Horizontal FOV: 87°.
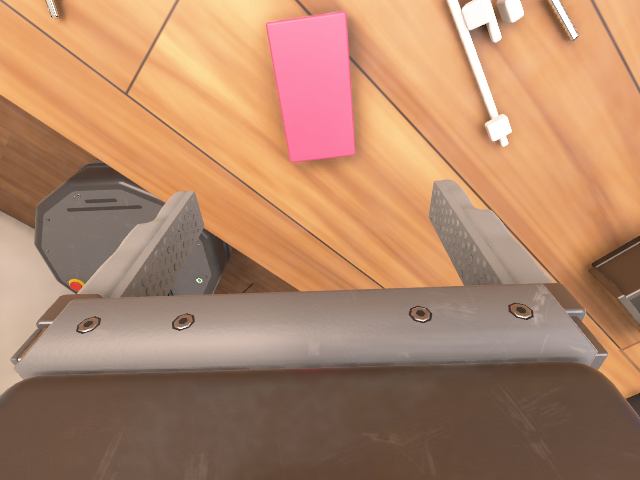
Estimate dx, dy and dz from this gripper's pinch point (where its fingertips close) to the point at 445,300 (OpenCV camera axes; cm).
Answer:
(3.0, 3.1, -8.9)

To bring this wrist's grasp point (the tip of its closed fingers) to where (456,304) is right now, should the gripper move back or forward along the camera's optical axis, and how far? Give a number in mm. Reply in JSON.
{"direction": "back", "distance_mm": 90}

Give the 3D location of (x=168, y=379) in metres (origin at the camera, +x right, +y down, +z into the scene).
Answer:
(-0.027, 0.025, 0.061)

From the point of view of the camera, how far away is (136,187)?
85.1 cm

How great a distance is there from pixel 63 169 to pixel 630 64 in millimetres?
1357

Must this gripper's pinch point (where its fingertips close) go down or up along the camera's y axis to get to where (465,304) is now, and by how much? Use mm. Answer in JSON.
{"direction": "down", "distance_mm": 31}

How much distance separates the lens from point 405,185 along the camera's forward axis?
318 mm

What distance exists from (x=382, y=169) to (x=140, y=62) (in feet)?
0.702

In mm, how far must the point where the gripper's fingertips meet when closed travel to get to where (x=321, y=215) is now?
174

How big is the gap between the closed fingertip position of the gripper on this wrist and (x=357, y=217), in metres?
0.180

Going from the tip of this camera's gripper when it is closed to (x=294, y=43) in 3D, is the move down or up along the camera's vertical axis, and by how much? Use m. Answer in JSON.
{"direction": "up", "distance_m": 0.119}

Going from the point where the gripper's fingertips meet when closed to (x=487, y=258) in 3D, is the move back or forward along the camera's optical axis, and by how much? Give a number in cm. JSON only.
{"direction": "back", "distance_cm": 5.7}

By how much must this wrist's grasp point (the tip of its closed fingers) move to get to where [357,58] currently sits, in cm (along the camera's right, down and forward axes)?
(3.1, -12.2, 9.6)

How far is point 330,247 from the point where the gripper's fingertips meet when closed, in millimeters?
198

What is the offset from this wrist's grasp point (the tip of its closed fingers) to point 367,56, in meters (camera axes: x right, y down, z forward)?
(0.039, -0.123, 0.095)

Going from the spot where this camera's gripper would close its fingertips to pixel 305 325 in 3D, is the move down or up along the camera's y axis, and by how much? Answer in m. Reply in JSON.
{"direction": "down", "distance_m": 0.035}

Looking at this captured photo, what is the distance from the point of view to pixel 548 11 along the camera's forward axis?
24.2 cm

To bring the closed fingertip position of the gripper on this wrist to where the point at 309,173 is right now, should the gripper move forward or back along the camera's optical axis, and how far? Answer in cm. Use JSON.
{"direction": "forward", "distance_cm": 14.9}

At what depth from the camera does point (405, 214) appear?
1.102 ft

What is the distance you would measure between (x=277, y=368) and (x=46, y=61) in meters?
0.324
